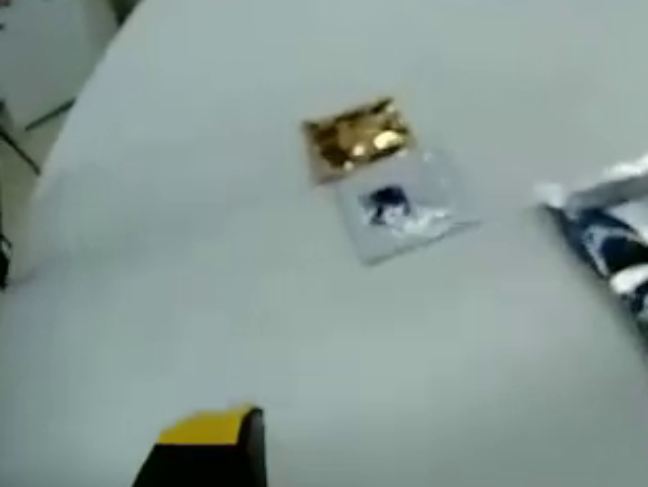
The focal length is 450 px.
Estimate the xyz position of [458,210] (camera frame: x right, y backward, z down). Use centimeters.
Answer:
(6.7, -21.6, -1.6)

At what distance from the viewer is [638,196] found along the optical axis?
18.8 centimetres

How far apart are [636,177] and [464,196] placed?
0.099 meters

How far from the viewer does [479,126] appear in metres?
0.253

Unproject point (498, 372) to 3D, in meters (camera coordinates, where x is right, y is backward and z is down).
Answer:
(0.065, -0.160, 0.052)

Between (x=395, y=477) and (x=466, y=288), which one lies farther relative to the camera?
(x=466, y=288)

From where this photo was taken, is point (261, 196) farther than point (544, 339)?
Yes

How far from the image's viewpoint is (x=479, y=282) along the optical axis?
0.187 m

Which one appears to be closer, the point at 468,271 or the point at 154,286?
the point at 468,271

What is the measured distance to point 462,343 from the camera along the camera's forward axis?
0.172m

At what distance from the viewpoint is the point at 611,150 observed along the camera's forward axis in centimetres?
21.6

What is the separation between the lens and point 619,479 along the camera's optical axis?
118 millimetres

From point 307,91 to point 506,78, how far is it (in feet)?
0.480

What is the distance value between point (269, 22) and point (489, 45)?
0.238 meters

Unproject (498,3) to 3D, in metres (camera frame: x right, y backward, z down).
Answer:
(0.154, -0.368, -0.239)

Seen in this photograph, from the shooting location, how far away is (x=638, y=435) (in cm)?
12.5

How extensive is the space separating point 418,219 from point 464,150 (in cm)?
5.8

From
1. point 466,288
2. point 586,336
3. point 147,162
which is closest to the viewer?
point 586,336

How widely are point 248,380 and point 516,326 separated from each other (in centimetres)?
11.8

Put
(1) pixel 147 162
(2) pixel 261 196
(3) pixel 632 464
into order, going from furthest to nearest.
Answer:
(1) pixel 147 162 → (2) pixel 261 196 → (3) pixel 632 464

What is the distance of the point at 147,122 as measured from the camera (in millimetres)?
352

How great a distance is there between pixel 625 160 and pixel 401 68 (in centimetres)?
17.9

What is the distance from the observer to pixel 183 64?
41.2cm
